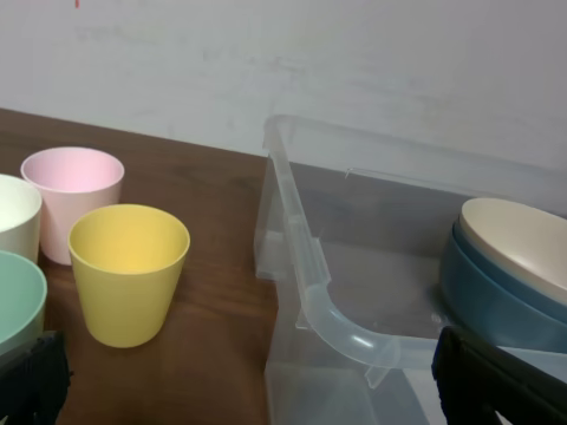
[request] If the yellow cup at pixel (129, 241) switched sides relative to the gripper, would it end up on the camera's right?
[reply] Yes.
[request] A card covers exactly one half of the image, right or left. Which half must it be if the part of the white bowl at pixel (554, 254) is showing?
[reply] Left.
